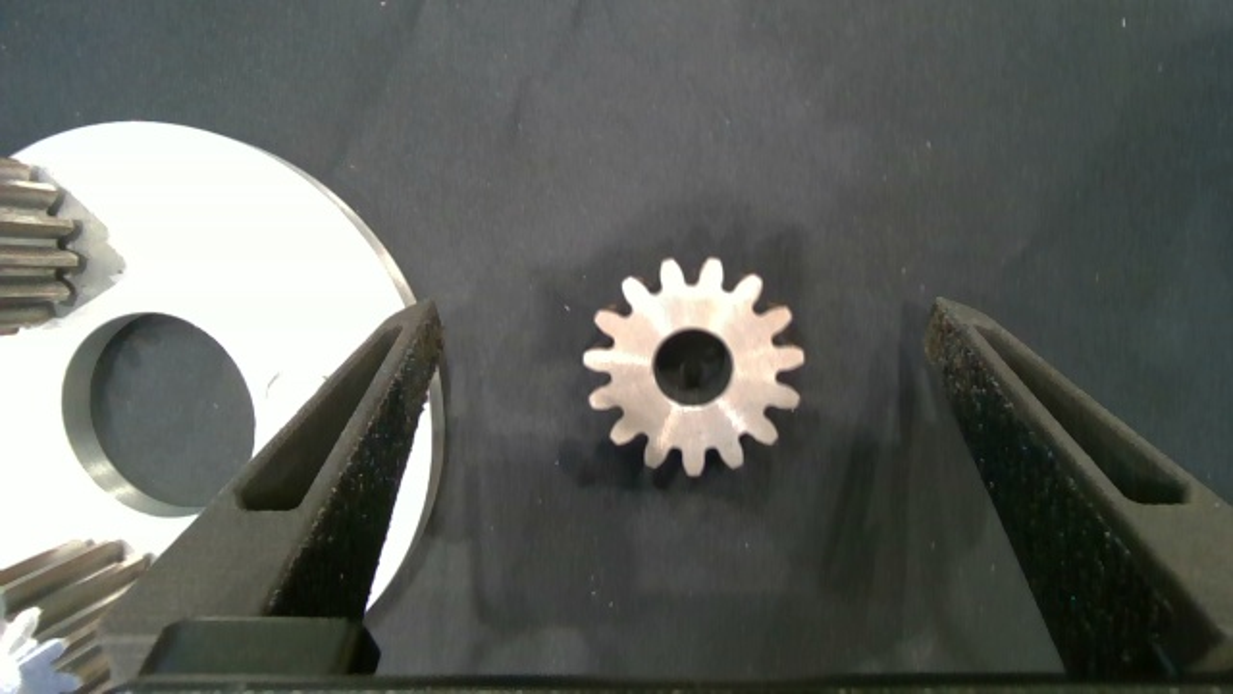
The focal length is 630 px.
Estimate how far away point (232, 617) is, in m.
0.062
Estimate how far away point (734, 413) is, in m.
0.119
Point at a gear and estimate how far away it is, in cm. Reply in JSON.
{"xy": [696, 359], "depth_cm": 14.4}
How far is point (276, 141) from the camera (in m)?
0.148
